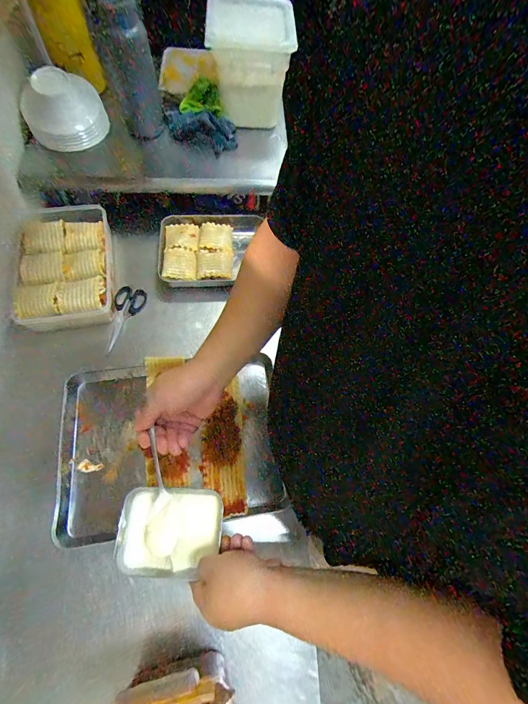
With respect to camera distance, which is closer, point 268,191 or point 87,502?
point 87,502

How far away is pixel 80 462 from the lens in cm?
58.4

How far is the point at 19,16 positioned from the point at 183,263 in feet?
1.448

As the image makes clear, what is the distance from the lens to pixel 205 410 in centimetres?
46.1

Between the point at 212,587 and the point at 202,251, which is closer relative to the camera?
the point at 212,587

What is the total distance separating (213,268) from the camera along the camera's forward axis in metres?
0.741

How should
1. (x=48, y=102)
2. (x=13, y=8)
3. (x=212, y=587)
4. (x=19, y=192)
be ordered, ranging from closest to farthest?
(x=212, y=587), (x=13, y=8), (x=48, y=102), (x=19, y=192)

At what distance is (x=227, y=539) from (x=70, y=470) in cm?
32.3

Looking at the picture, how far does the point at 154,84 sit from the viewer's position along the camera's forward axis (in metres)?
0.778

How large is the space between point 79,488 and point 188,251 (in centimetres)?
52.4

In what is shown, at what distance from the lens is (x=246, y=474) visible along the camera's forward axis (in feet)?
1.963

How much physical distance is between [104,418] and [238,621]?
1.392 feet

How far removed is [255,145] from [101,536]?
35.41 inches

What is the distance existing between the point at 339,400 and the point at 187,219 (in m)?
0.592

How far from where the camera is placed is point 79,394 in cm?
63.0

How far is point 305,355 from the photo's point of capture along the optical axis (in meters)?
0.449

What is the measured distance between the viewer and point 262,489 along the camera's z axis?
58.4 centimetres

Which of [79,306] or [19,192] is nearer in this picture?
[79,306]

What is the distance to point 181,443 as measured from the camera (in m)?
0.426

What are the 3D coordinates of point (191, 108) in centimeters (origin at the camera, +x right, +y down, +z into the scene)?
(-17.3, -58.4, 78.3)

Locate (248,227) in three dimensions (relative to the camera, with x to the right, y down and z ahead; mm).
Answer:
(-38, -315, 825)

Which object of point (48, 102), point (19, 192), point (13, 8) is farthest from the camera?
point (19, 192)

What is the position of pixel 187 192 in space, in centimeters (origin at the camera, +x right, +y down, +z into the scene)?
(-17.4, -36.3, 74.4)
